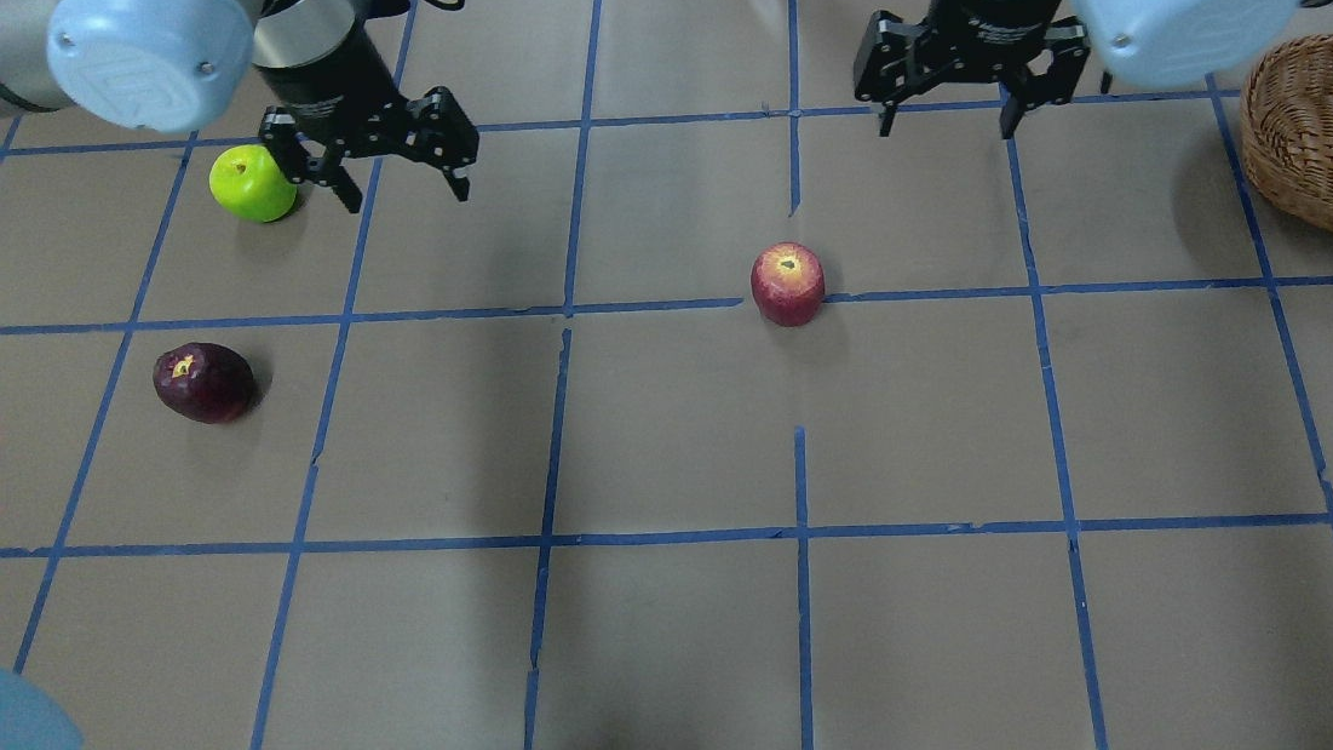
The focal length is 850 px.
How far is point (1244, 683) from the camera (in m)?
0.717
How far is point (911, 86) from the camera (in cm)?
56.9
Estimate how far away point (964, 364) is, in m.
0.843
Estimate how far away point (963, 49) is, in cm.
51.2
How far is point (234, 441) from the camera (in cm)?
85.9
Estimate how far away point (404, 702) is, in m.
0.742
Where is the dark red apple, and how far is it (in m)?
(210, 383), 0.806 m
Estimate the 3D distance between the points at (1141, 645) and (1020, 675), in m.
0.110
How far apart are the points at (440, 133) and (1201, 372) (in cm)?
72.6
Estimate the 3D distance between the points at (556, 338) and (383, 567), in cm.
26.8
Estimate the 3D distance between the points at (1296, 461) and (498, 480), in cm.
76.0
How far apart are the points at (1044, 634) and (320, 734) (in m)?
0.639
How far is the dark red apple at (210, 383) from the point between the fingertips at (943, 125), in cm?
71.8
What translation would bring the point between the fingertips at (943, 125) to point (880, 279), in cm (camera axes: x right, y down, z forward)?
-1.7, 10.6, 25.1
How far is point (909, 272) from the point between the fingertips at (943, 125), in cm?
27.4
